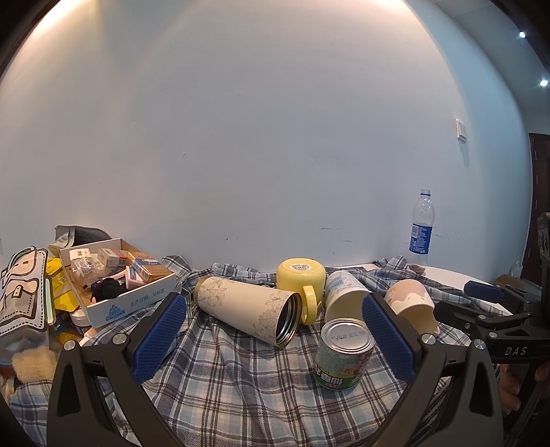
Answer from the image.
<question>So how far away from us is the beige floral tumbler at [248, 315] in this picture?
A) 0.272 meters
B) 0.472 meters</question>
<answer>A</answer>
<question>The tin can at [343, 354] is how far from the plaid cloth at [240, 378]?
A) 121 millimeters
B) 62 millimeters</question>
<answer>A</answer>
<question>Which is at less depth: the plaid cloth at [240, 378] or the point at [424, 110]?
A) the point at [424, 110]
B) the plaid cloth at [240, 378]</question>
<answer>B</answer>
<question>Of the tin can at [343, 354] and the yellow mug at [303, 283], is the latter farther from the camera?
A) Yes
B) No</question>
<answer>A</answer>
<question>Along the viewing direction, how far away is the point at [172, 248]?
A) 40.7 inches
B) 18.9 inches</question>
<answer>B</answer>
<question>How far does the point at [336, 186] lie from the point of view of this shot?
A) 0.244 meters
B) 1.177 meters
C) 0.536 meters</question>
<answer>C</answer>
